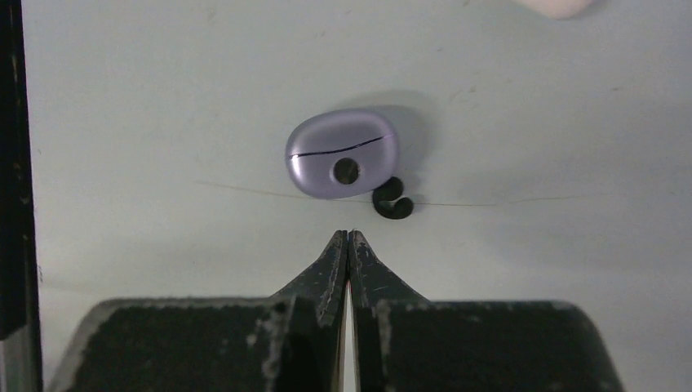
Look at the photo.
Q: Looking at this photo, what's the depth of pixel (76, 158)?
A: 0.205 m.
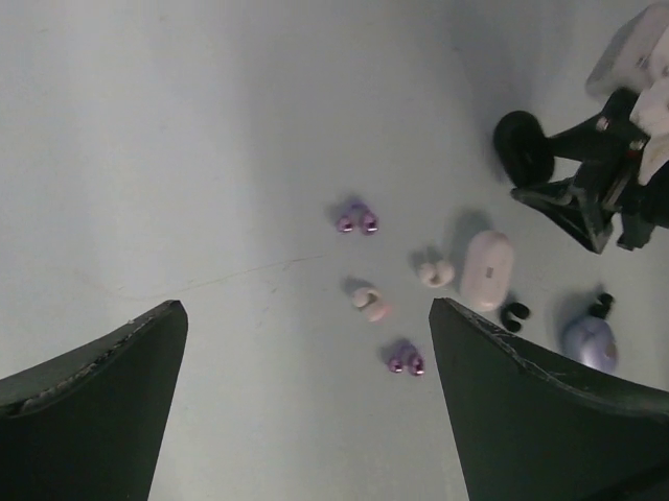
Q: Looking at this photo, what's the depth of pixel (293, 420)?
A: 0.348 m.
